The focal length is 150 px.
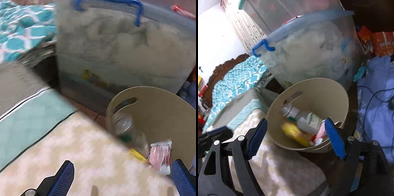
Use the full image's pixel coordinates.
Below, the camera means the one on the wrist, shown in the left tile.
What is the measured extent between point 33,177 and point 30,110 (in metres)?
0.11

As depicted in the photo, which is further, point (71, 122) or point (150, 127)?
point (150, 127)

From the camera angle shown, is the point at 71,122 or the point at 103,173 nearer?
the point at 103,173

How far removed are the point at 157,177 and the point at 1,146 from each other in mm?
214

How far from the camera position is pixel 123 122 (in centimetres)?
28.8

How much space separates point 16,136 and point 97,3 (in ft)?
0.96

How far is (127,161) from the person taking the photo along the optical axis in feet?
0.57

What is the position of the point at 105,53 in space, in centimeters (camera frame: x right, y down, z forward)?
(1.7, -11.2, 36.9)

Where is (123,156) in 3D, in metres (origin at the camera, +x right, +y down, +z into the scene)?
(0.031, 0.073, 0.177)

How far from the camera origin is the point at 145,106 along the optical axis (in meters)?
0.35

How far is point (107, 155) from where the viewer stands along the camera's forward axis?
17.9 cm

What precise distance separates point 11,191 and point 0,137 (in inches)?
3.35

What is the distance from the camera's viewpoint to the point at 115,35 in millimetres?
328

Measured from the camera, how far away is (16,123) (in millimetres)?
209

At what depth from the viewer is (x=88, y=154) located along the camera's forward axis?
179 millimetres

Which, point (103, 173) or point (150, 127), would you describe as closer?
point (103, 173)

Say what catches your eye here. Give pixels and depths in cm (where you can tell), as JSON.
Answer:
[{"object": "cream-and-beige patterned bed cover", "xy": [88, 181], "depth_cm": 15.3}, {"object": "clear plastic bottle", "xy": [128, 129]}, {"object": "pink-and-white wrapper", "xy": [161, 156]}, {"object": "slot handle", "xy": [130, 102], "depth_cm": 34.1}]

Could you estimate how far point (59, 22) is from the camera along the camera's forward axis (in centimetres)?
39.7
